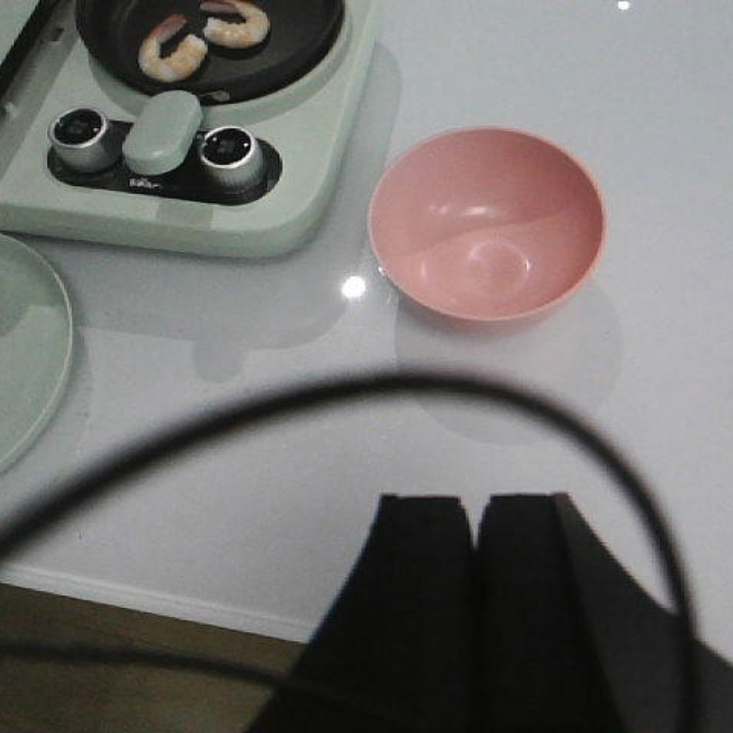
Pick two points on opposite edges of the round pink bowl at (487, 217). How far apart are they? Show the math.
Physical size ≈ 13.3 cm
Opposite edges: (368, 224), (603, 224)
Size in pixels = 603 - 368 = 235 px
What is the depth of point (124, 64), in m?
0.461
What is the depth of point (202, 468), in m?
0.413
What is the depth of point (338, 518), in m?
0.400
